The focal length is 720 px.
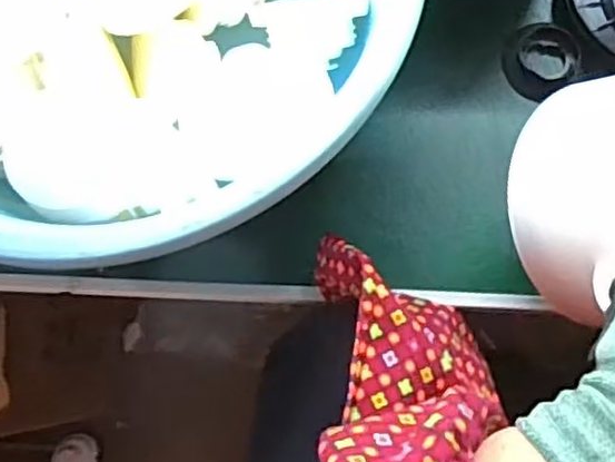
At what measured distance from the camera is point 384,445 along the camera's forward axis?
0.960ft

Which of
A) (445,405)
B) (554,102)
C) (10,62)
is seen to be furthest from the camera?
(10,62)

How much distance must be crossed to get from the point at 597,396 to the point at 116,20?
369mm

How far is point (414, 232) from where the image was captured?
0.49 m

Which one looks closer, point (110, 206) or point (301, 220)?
point (110, 206)

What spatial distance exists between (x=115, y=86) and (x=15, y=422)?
55.5 centimetres

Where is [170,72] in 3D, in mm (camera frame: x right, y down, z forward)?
(-91, -107, 481)

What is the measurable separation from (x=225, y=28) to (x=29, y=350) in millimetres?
594

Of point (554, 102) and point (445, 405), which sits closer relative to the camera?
point (445, 405)

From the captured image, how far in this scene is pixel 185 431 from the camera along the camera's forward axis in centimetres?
122.7

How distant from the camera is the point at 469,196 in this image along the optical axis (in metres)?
0.49

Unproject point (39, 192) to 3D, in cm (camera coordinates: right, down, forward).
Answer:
(-14.8, -2.4, 41.5)

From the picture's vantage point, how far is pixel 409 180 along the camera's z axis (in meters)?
0.50

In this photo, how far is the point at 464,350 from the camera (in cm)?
46.0

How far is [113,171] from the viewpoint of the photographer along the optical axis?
0.44 meters

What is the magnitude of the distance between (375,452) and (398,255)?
21.6cm

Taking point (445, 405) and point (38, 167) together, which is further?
point (38, 167)

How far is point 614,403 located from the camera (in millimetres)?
254

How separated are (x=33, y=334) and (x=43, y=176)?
572mm

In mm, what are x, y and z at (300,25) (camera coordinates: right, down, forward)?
(-5, -145, 493)

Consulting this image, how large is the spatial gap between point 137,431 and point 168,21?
87.5 centimetres

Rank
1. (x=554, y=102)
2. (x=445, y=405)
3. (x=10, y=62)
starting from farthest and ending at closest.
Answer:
(x=10, y=62)
(x=554, y=102)
(x=445, y=405)

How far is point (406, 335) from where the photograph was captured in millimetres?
408
